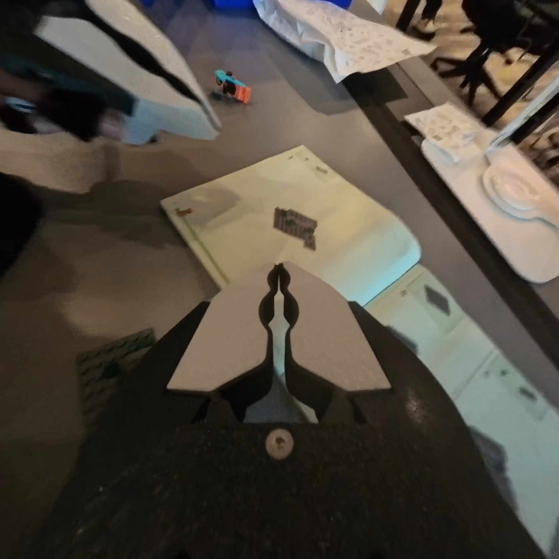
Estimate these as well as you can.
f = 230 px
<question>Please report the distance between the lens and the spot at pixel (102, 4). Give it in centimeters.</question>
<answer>About 12.8 cm.</answer>
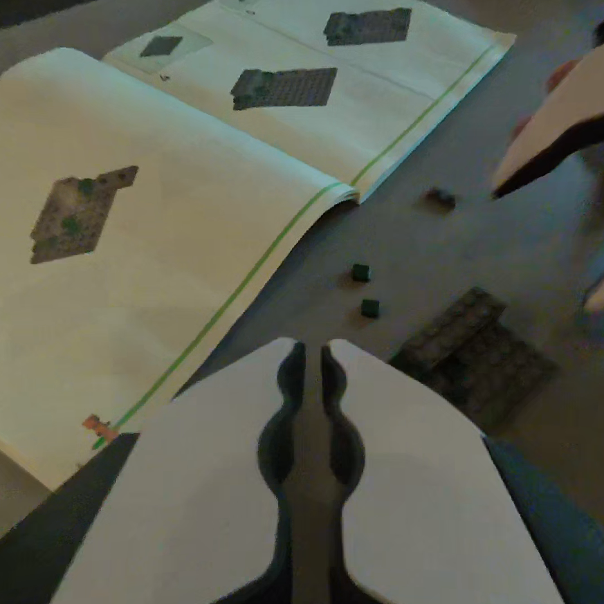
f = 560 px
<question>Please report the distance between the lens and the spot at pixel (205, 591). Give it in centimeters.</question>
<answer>About 6.4 cm.</answer>
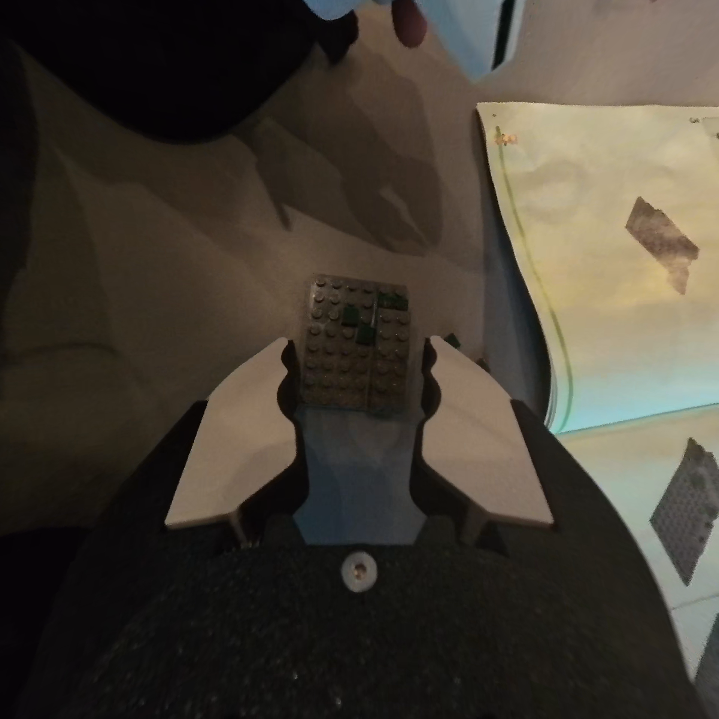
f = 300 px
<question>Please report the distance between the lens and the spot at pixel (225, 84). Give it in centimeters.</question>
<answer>About 14.2 cm.</answer>
